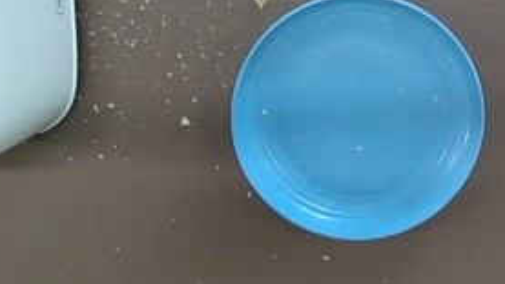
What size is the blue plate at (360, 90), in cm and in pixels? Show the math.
True span ≈ 19.6 cm
Edges: (270, 204), (445, 29)
Span in pixels = √((445 - 270)² + (204 - 29)²) = 247 px
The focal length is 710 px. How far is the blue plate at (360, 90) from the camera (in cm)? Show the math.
Distance from the camera = focal length · true span / span in pixels = 710 · 19.6 / 247 = 56.3 cm
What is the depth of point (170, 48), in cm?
57.0
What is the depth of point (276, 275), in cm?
59.6
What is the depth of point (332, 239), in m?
0.591
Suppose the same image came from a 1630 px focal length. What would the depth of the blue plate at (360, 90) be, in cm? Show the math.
Distance from the camera = focal length · true span / span in pixels = 1630 · 19.6 / 247 = 129.3 cm
